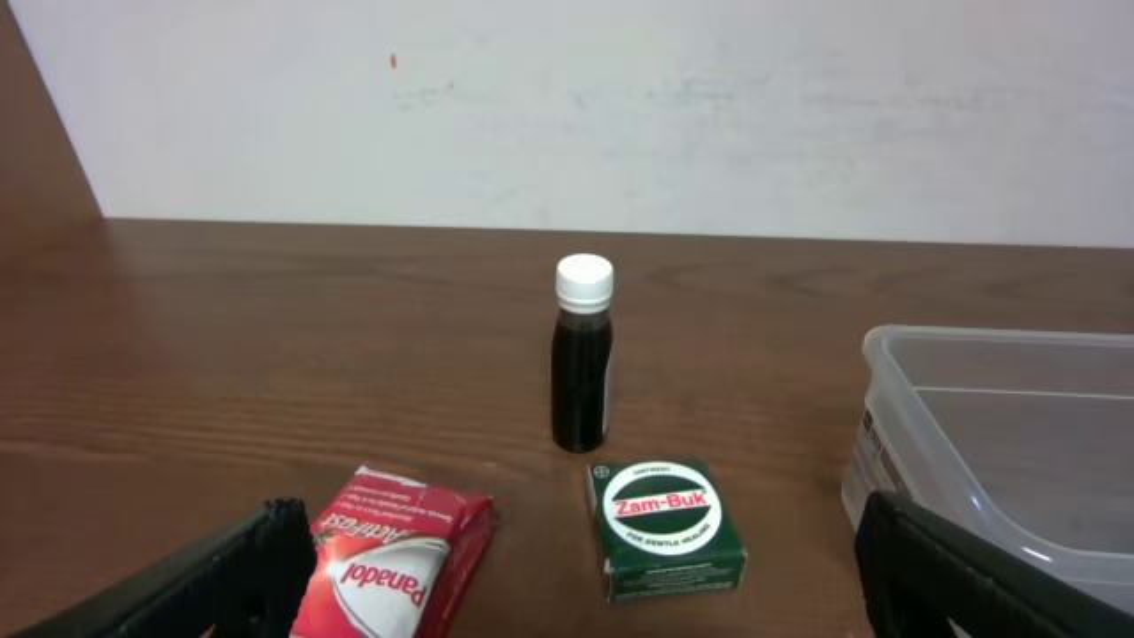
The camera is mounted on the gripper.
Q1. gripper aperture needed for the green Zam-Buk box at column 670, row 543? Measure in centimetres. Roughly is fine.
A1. 6 centimetres

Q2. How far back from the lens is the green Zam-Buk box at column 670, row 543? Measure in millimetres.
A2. 260 millimetres

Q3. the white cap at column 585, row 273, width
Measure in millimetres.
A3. 28 millimetres

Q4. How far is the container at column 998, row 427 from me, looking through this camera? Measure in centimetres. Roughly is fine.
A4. 30 centimetres

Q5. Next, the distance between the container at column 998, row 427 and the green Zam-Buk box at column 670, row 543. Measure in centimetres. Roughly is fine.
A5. 19 centimetres

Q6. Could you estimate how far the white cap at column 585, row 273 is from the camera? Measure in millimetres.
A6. 290 millimetres

